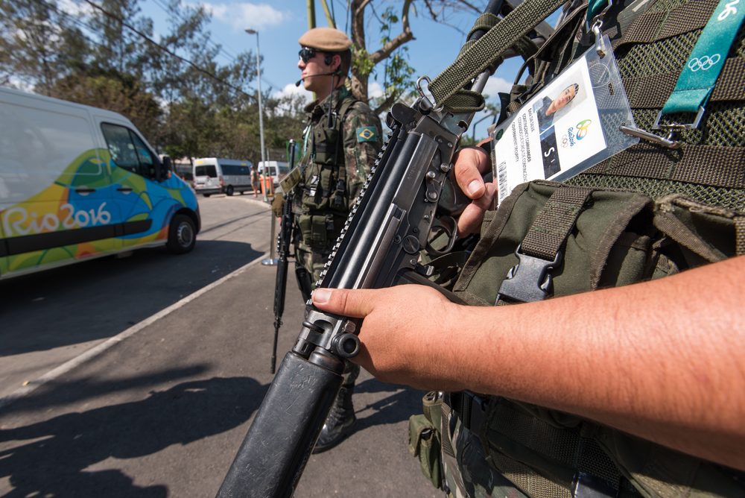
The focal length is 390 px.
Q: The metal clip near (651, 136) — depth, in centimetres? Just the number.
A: 35.2
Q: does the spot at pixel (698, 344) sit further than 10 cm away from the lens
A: Yep
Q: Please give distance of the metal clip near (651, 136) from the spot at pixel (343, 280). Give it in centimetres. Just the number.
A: 35.2
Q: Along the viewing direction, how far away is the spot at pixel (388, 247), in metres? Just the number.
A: 0.521
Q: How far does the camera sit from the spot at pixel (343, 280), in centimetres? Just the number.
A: 49.7
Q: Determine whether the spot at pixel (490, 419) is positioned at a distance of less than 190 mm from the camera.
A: Nope
